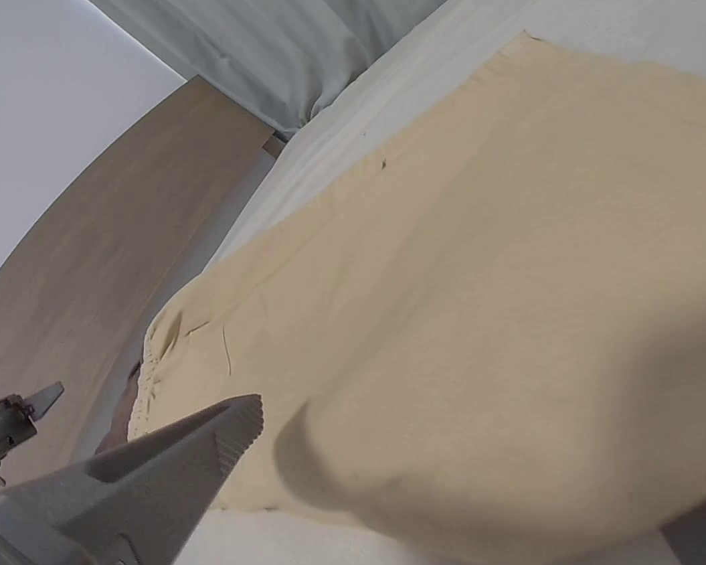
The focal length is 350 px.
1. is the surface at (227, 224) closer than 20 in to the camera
no
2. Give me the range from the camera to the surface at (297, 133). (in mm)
1280
